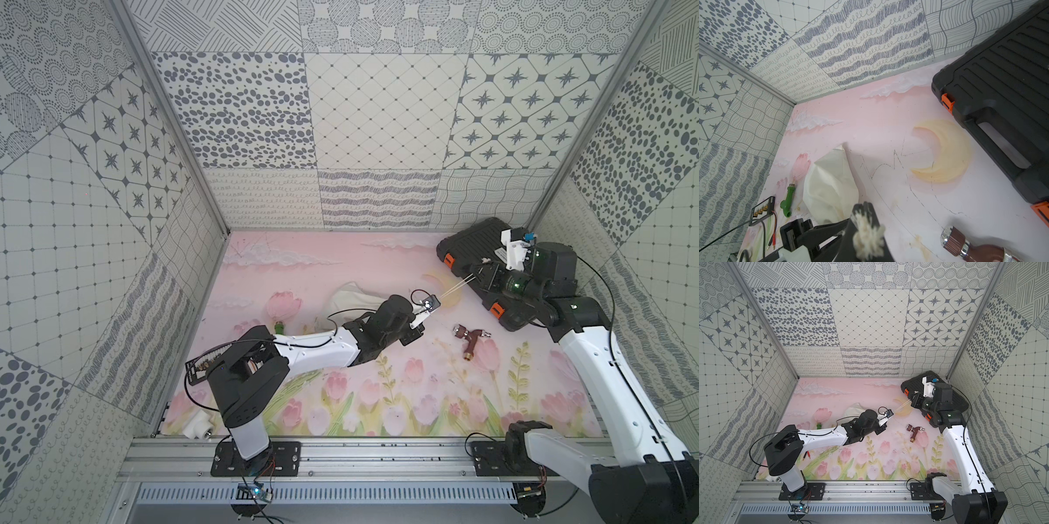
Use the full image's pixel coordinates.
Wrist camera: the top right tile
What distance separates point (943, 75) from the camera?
0.349m

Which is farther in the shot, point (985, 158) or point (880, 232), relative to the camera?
point (985, 158)

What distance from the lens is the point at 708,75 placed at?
571 mm

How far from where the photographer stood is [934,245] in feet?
1.004

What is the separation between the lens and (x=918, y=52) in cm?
49.0

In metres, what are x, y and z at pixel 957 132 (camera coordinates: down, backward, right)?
(0.004, -0.368, 0.195)

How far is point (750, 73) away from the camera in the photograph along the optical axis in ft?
2.249

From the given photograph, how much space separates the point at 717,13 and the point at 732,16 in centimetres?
5.3

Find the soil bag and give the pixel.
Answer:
(830,188)

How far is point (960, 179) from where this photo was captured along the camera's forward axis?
32.9 cm

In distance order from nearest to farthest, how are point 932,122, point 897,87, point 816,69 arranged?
point 932,122 → point 897,87 → point 816,69

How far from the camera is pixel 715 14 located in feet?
1.445

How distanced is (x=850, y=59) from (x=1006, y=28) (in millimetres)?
427

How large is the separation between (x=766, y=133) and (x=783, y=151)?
15.6 centimetres

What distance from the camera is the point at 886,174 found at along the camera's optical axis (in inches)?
16.07

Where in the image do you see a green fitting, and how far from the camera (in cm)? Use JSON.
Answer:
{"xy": [789, 199], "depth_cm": 53.4}

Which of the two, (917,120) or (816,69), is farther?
(816,69)

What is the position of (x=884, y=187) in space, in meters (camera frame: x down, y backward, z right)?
(0.140, -0.399, 0.026)

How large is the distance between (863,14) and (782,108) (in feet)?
2.322
